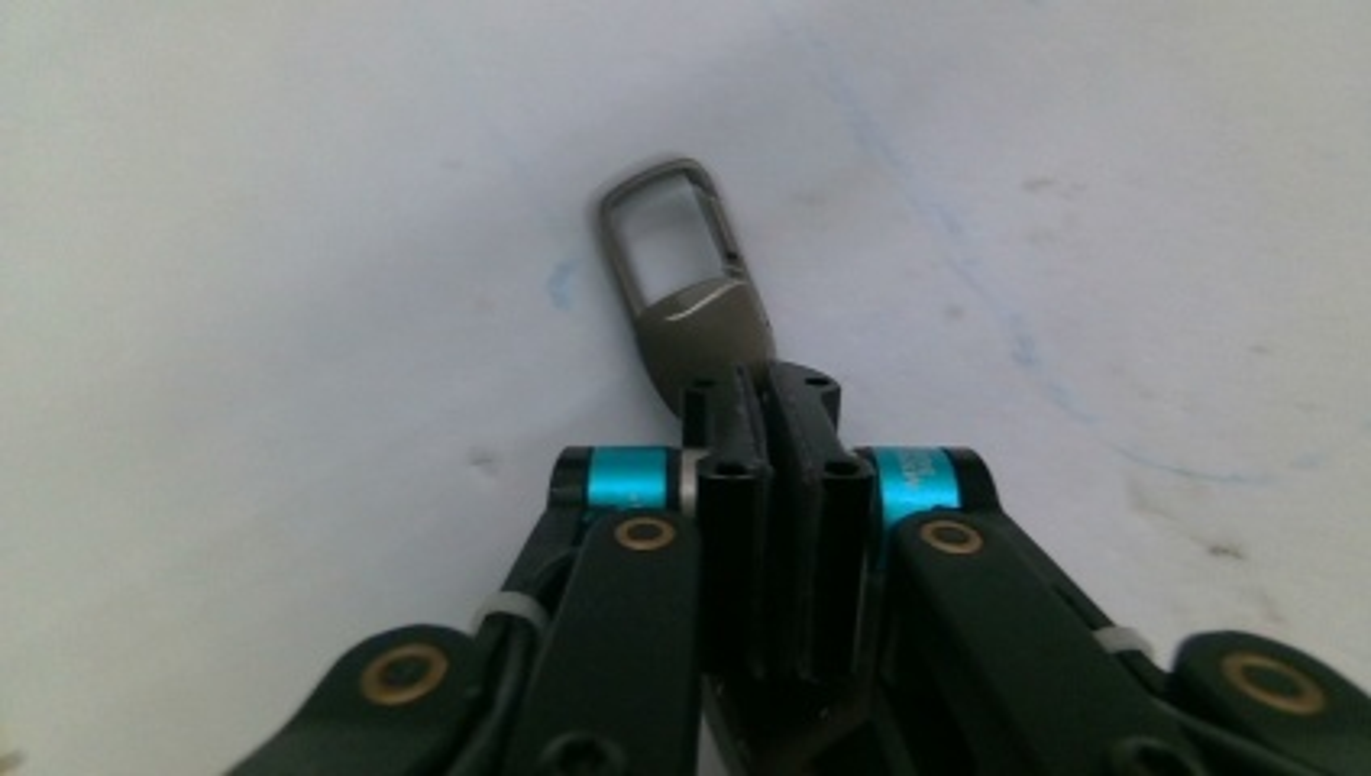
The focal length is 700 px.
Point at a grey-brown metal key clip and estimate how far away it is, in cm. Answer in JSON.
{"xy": [703, 331], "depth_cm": 9.4}
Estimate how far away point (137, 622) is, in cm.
11.9
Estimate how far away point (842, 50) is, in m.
0.119
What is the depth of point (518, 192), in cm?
12.1
